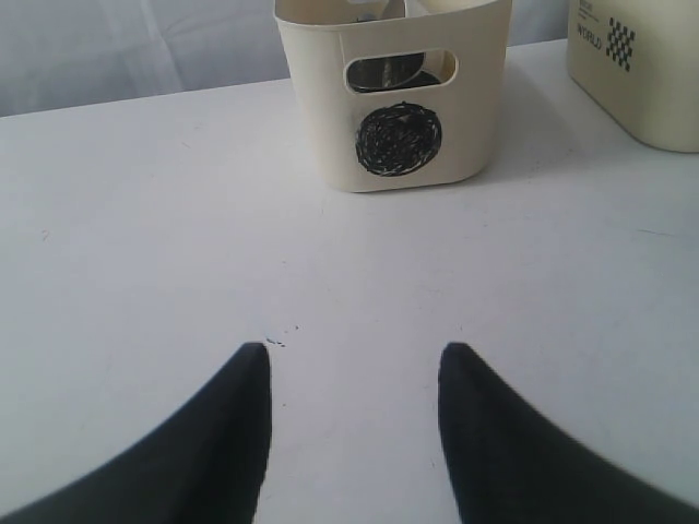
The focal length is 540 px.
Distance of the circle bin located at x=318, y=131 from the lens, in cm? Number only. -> 39.4
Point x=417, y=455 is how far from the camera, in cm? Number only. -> 25.2
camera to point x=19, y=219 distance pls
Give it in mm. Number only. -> 472
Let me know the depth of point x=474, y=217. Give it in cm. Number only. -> 40.0
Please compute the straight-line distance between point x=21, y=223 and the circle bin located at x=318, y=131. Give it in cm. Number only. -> 27.6
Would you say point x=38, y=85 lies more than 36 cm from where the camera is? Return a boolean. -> true
